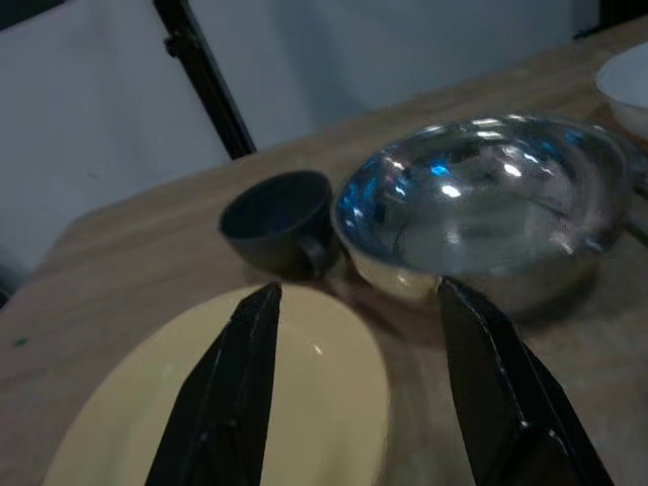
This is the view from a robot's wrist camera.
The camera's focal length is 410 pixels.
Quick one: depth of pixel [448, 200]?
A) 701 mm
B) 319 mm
B
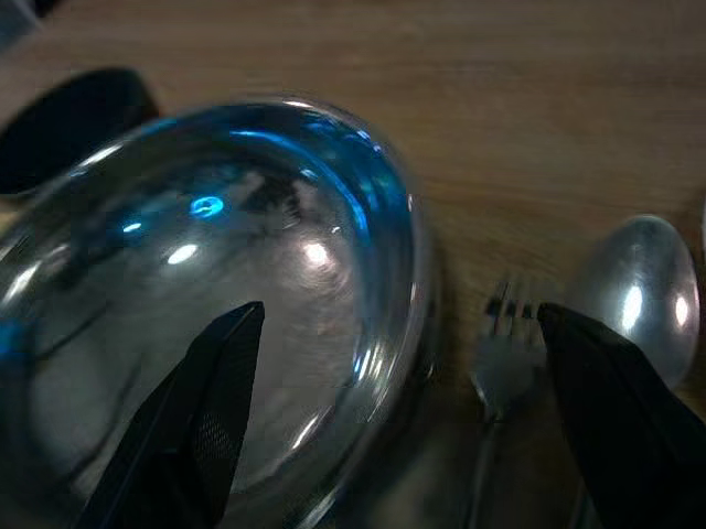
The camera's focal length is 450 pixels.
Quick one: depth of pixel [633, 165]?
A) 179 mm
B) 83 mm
A
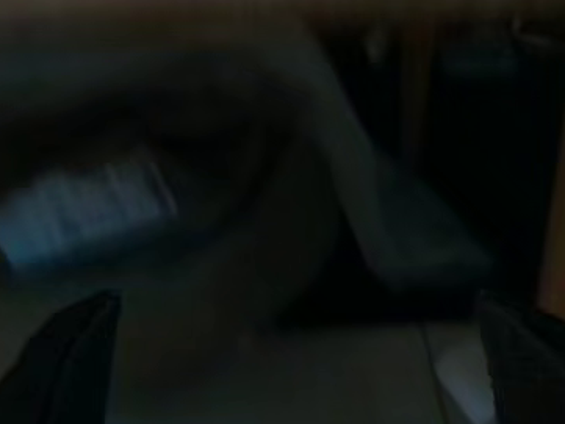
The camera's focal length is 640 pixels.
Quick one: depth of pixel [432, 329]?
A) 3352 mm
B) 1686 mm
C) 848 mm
C
